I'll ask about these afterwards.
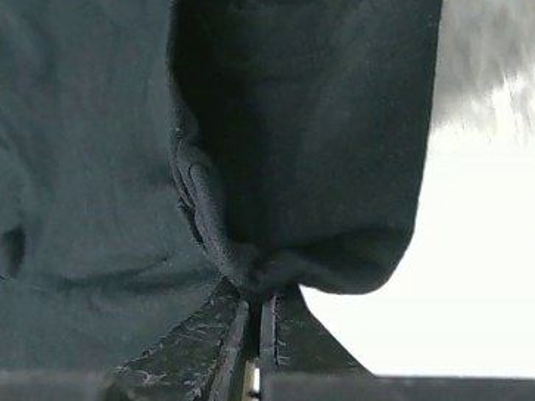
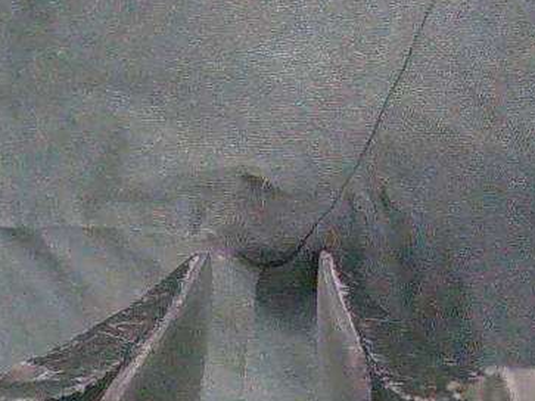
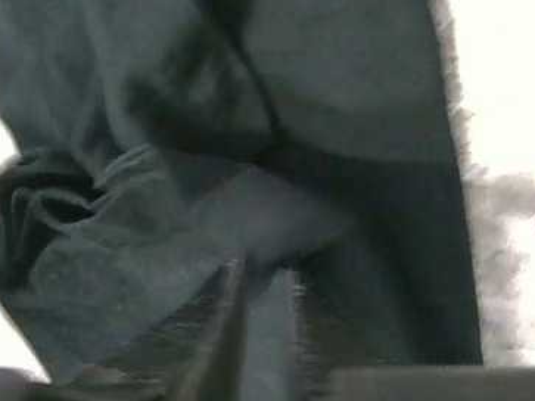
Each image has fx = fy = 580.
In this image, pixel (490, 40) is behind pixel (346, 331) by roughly 1.9in.
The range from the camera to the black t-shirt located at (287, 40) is 6.9in.
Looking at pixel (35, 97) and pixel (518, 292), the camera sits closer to pixel (518, 292).
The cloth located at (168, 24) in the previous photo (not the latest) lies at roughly 6.0in from the camera.
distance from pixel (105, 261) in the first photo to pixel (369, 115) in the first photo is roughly 6.7in
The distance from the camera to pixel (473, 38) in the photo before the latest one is 4.9in.
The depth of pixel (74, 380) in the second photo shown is 2.9in.
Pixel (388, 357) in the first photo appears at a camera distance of 9.9in.
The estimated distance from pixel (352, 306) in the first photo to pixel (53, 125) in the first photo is 7.0in.
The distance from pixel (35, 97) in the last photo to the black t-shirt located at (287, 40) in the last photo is 5.6in.
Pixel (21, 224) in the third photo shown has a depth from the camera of 10.2in.
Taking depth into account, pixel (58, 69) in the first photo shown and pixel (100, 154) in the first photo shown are 1.9in apart.
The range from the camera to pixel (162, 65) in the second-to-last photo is 6.1in.
